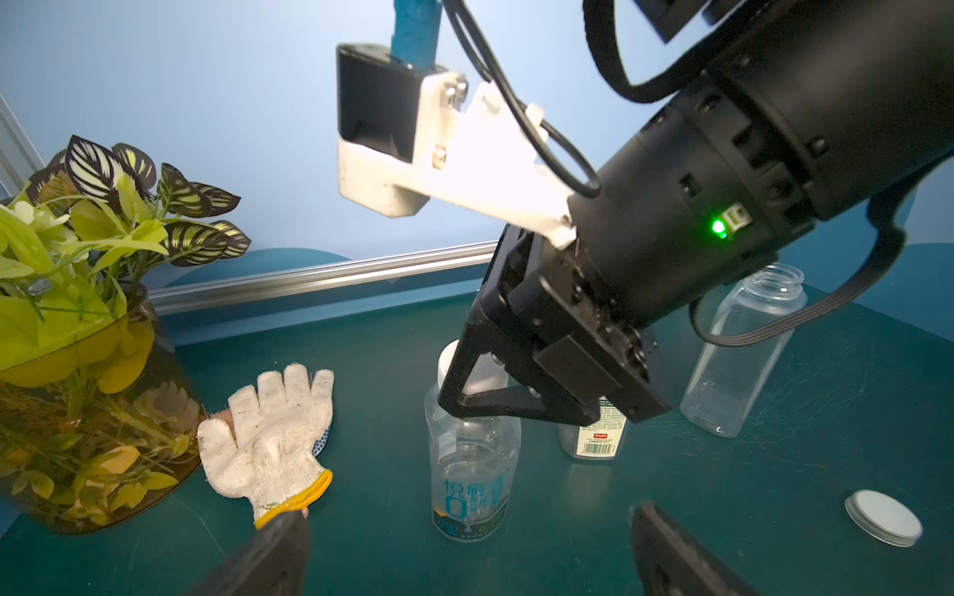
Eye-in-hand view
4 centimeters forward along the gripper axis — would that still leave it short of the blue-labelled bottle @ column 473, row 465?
yes
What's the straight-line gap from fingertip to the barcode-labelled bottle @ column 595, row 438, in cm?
24.3 centimeters
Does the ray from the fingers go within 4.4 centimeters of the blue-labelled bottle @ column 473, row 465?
no
